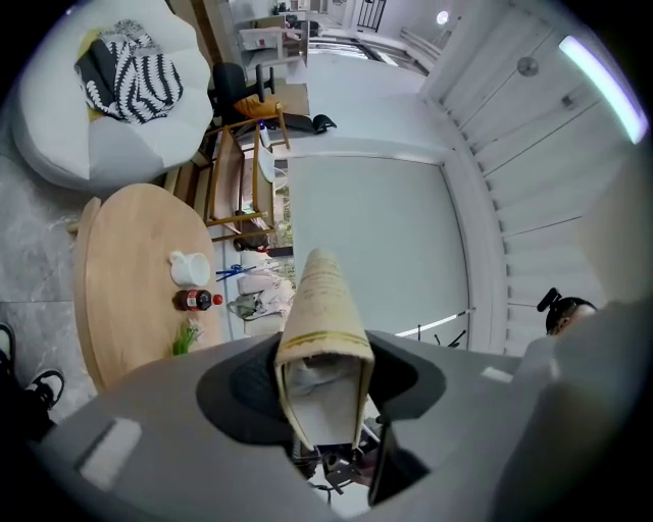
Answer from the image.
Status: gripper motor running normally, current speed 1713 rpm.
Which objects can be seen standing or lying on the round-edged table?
A white mug, a dark bottle with a red cap, and something green and leafy
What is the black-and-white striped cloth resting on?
A puffy white seat
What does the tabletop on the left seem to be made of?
It seems to be made of light-coloured wood.
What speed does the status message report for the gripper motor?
The gripper motor's reported speed is 1713 rpm.
Depth reading at the small dark bottle seen at x=193, y=301?
0.34m
